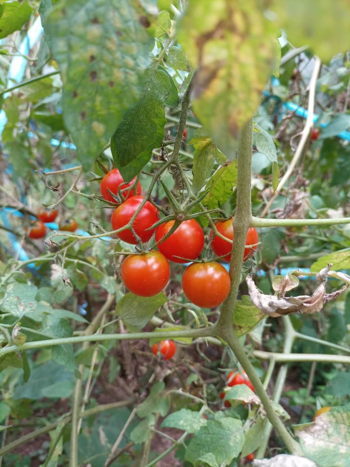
How far do you reckon the thick green stem at (236, 274) is from the cluster of cherry tomatoes at (171, 248)? In cm, please. Use a full sentence.
The estimated distance from the cluster of cherry tomatoes at (171, 248) to the thick green stem at (236, 274) is 3.9 cm.

Tell me the distance from the viewpoint to the ripe tomato at (180, 240). In cm, please. Use a full sentence.
As far as I can tell, the ripe tomato at (180, 240) is 28.2 cm from the camera.

Please tell me the depth of the spot at (241, 94) as seen from the camera. In cm, please. Use a full sentence.
The z-distance from the camera to the spot at (241, 94) is 16.2 cm.

What's the range from the camera to the red cherry tomato at (206, 284)? In cm, please. Use a full sentence.
From the lens, the red cherry tomato at (206, 284) is about 27.6 cm away.

Checking: how far is the green leaf at (144, 122) from my camera right now? In cm, please. Use a full sentence.
From where the picture was taken, the green leaf at (144, 122) is about 25.4 cm away.

